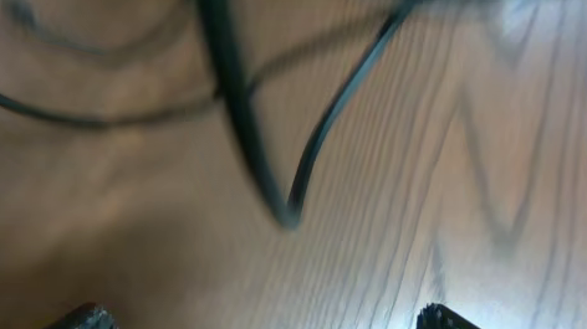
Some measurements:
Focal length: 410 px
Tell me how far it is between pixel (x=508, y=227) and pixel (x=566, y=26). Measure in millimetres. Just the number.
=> 183
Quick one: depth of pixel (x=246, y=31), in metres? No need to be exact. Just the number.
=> 0.27
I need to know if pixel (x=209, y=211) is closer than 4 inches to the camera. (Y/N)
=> N
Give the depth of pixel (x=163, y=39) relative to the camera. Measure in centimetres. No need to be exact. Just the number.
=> 25
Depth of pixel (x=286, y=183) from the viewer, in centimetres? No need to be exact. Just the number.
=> 24
